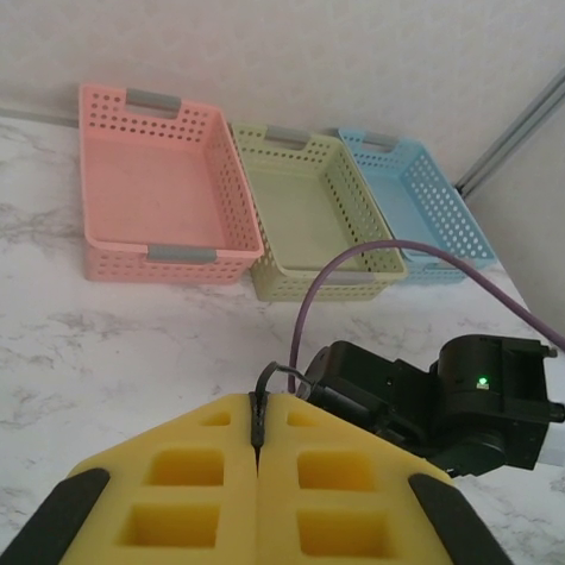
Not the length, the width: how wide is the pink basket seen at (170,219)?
8.8in
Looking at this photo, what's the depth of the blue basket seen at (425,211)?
34.9in
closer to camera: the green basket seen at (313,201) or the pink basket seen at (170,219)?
the pink basket
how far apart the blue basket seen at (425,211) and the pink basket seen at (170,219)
19.9in
